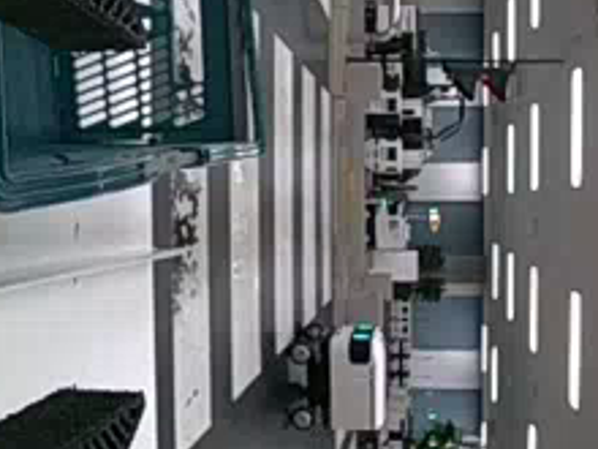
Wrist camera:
Of the two, pixel x=553, y=148 and pixel x=278, y=251, the one nearest the camera is pixel x=278, y=251.
Pixel x=572, y=325 and pixel x=553, y=148 are 230 cm apart.
The estimated depth of pixel x=528, y=129 from the camera is 865 cm.
From pixel x=107, y=259 to pixel x=381, y=180 it is 954 cm.
The vector from pixel x=528, y=129 to pixel x=278, y=251 has a length of 595 cm.
The depth at pixel x=406, y=28 is 903 cm.
The range from the camera to pixel x=572, y=325 is 610 cm.
